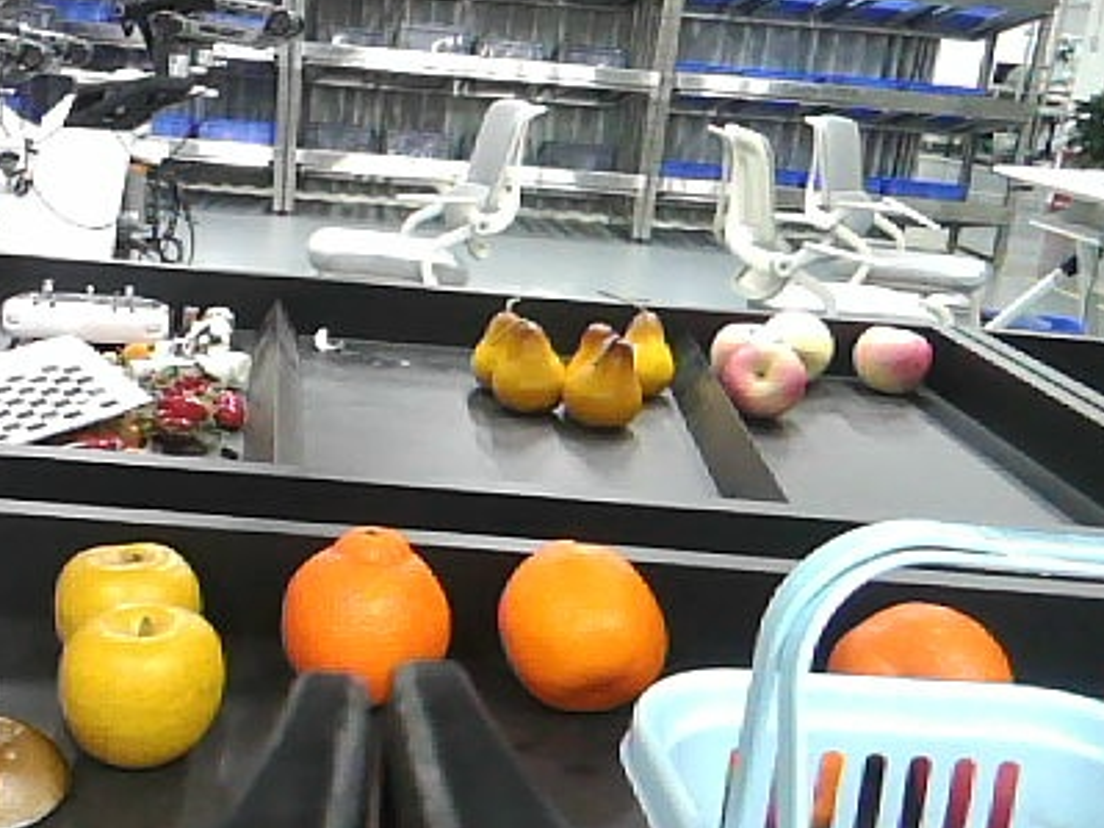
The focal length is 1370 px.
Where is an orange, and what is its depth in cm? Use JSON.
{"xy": [579, 616], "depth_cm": 73.7}
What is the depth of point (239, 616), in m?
0.83
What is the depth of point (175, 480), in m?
0.91
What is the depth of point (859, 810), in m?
0.51
